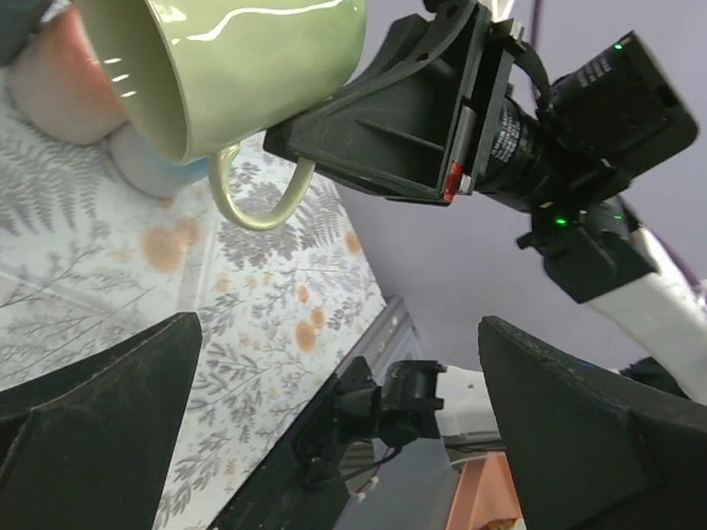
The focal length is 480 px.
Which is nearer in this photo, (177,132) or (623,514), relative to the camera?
(623,514)

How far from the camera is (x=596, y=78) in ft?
0.848

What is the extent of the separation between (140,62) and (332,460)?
49.0 cm

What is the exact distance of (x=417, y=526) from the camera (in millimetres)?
708

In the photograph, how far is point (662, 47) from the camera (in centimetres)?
58.0

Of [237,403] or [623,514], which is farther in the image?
[237,403]

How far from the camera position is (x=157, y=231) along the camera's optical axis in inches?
17.75

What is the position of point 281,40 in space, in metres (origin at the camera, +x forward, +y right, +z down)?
(0.165, -0.025, -0.078)

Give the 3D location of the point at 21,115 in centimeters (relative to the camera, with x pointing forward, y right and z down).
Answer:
(36.9, -26.5, -11.9)

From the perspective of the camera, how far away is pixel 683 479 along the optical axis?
61 millimetres

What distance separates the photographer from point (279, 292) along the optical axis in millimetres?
582

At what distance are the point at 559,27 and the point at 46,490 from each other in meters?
0.712

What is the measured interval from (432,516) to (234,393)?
0.456 m

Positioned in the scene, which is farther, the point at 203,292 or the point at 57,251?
the point at 203,292

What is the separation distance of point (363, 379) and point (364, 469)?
123 millimetres

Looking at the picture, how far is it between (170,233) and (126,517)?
1.306 feet

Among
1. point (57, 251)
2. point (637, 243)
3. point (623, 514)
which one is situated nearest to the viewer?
point (623, 514)

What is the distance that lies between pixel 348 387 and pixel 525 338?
1.765ft

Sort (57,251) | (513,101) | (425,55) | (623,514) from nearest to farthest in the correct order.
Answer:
(623,514) → (425,55) → (513,101) → (57,251)

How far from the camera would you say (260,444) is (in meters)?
0.489

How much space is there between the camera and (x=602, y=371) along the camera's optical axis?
9.8cm

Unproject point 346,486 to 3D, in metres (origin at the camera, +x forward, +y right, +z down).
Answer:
(0.588, -0.009, 0.276)

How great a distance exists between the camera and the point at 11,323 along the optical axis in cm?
32.5
